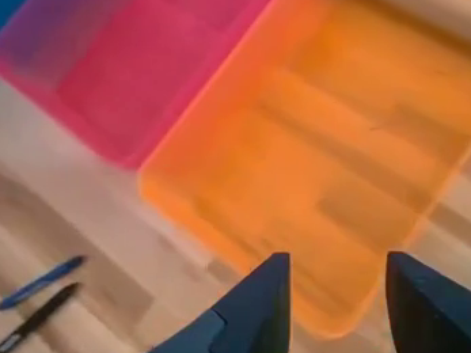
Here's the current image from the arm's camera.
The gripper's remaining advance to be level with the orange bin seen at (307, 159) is 26.2 centimeters.
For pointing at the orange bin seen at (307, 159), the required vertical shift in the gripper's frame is down.
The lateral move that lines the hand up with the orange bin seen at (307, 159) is 0.6 centimeters left.
